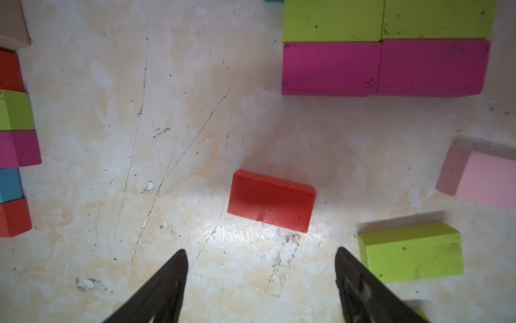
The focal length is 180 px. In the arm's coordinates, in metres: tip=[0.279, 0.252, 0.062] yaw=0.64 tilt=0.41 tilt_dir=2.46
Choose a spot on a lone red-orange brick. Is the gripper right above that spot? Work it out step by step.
Lone red-orange brick: at (272, 200)
Spot straight below the gripper: (266, 228)
Offset right in the picture ~ 0.006 m
Offset up in the picture ~ 0.021 m
Picture right, in the arm's axes = (cos(yaw), sin(yaw)) = (cos(0.64), sin(0.64)) = (0.802, 0.597)
Picture up, in the arm's axes = (-sin(yaw), cos(yaw)) = (-0.597, 0.802)
Move = offset right * picture right + offset up * picture up = 0.006 * (0.802, 0.597) + 0.021 * (-0.597, 0.802) = (-0.008, 0.020) m
New position = tip + move = (0.279, 0.252) + (-0.008, 0.020) = (0.271, 0.272) m
Length of the move = sqrt((-0.008)**2 + 0.020**2) = 0.022 m
Lined up (within 0.02 m)? 0.022 >= 0.02, so no
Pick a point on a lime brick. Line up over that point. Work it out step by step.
Lime brick: at (413, 252)
Spot straight below the gripper: (266, 228)
Offset right in the picture ~ 0.102 m
Offset up in the picture ~ -0.010 m
Picture right, in the arm's axes = (cos(yaw), sin(yaw)) = (cos(0.64), sin(0.64)) = (0.802, 0.597)
Picture up, in the arm's axes = (-sin(yaw), cos(yaw)) = (-0.597, 0.802)
Move = offset right * picture right + offset up * picture up = 0.102 * (0.802, 0.597) + (-0.010) * (-0.597, 0.802) = (0.088, 0.053) m
New position = tip + move = (0.279, 0.252) + (0.088, 0.053) = (0.367, 0.305) m
Length of the move = sqrt(0.088**2 + 0.053**2) = 0.103 m
Lined up to begin with (within 0.02 m)? 0.103 >= 0.02, so no
